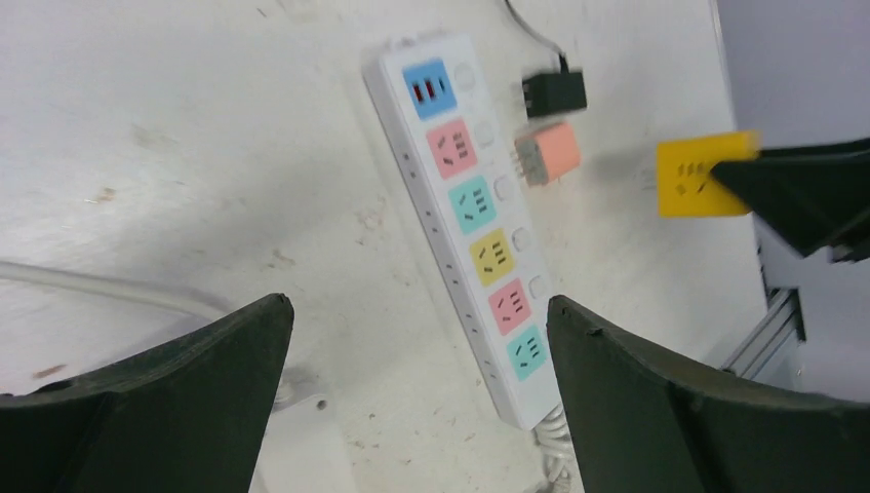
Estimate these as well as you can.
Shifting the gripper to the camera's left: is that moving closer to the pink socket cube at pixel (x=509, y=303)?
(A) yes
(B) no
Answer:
(B)
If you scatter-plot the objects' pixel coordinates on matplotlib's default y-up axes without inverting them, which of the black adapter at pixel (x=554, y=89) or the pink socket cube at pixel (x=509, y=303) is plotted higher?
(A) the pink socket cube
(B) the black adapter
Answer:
(A)
